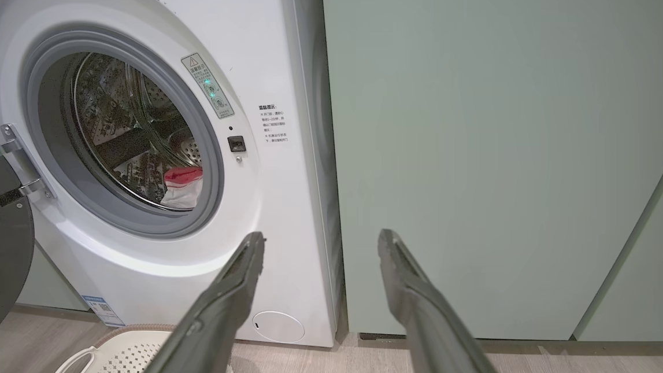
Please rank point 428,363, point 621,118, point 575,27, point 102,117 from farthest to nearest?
point 102,117
point 621,118
point 575,27
point 428,363

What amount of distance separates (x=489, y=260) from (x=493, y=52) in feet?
0.968

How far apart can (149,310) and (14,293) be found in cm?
23.8

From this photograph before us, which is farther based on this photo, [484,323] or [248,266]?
[484,323]

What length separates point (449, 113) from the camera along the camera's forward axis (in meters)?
0.334

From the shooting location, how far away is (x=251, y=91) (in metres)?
0.332

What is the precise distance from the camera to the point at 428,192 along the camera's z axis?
38.7cm

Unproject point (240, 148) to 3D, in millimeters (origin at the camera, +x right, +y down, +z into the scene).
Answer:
(-129, -52, 393)

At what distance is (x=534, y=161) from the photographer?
13.94 inches

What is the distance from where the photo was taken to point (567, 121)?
32.8 cm

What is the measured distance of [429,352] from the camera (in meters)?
0.065

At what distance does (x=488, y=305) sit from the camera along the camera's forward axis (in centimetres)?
48.3

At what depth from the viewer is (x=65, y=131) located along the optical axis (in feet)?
1.507

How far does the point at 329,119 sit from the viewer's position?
363mm

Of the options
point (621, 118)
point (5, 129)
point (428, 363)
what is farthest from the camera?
point (5, 129)

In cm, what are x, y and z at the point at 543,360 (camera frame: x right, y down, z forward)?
(42.9, 35.3, 56.3)

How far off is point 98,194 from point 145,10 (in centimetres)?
36.2

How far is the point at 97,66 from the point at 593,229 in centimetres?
95.1

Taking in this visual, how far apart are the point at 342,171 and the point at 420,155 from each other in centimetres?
10.1

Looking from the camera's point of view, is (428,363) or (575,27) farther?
(575,27)

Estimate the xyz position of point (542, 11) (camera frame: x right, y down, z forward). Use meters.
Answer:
(0.208, -0.173, 0.281)

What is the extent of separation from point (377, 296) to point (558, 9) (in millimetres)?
453

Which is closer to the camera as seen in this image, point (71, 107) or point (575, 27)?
point (575, 27)
